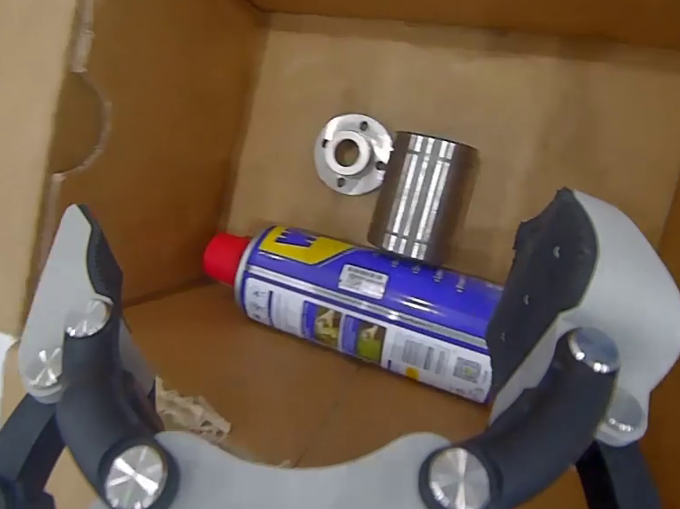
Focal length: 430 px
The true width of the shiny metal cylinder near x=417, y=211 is 0.049 metres.
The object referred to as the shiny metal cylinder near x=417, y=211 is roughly 0.070 metres long.
